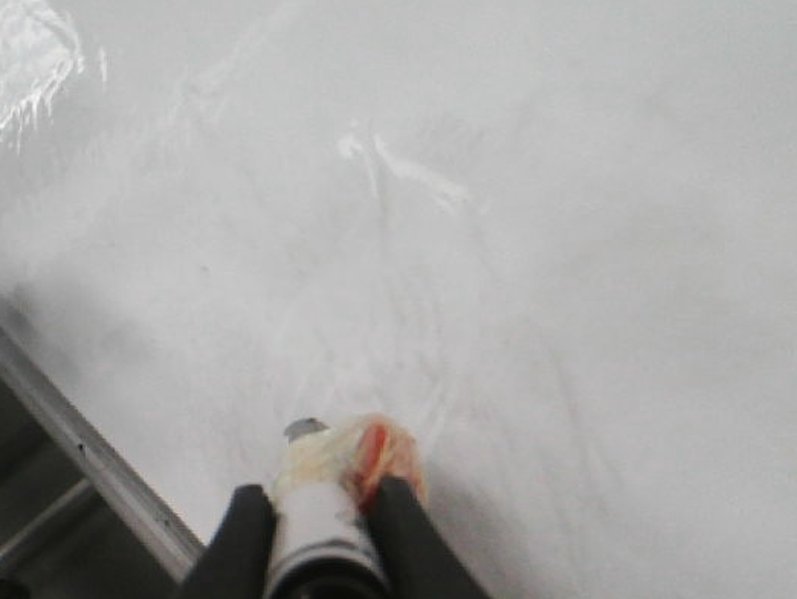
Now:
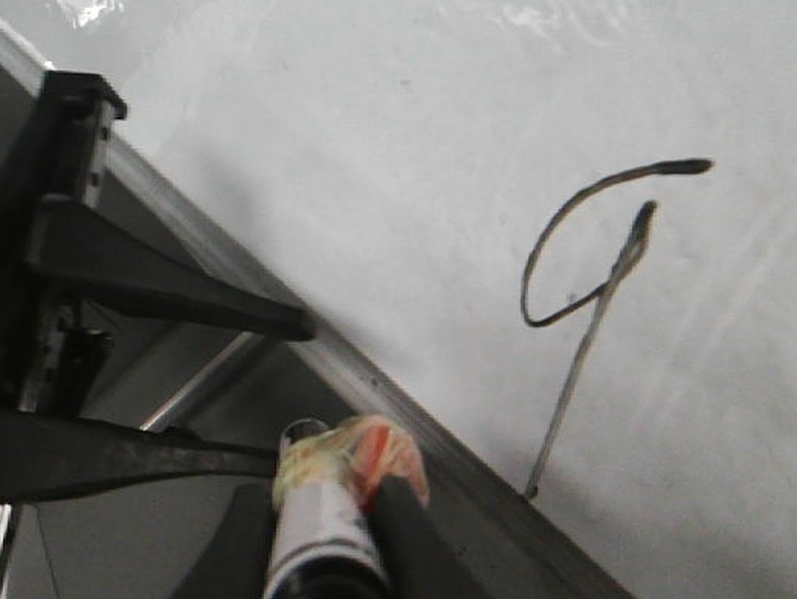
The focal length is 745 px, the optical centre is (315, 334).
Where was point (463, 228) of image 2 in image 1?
[241, 389]
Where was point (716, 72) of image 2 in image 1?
[405, 288]
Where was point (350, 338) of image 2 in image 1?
[150, 481]
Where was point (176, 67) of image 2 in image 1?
[21, 233]
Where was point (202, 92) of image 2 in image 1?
[42, 256]
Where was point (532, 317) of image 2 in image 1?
hidden
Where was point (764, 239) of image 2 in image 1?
[437, 410]
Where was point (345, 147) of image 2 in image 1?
[155, 315]
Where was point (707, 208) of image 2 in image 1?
[402, 385]
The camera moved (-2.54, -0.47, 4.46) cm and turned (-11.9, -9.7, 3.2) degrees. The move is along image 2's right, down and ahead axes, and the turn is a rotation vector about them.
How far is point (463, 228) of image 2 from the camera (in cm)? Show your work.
Match in image 1: (241, 389)
Lens distortion: small
With the camera's turn undone = (241, 389) rotated by (11.9, 9.7, -3.2) degrees = (367, 234)
Disparity in x = 367 - 463 = -96 px
Pixels from centre = 367 - 315 = 52 px
Depth = (focal length · move right - pixels from centre · move ahead) / disparity = (745 · (-2.54) - 52 · 4.46) / (-96) = (-1892.3 - 231.92) / (-96) = -2124.22 / (-96) = 22.1 cm
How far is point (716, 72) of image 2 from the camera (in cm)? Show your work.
Match in image 1: (405, 288)
Lens distortion: small
With the camera's turn undone = (405, 288) rotated by (11.9, 9.7, -3.2) degrees = (536, 114)
Disparity in x = 536 - 716 = -180 px
Pixels from centre = 536 - 315 = 221 px
Depth = (focal length · move right - pixels from centre · move ahead) / disparity = (745 · (-2.54) - 221 · 4.46) / (-180) = (-1892.3 - 985.66) / (-180) = -2877.96 / (-180) = 16.0 cm
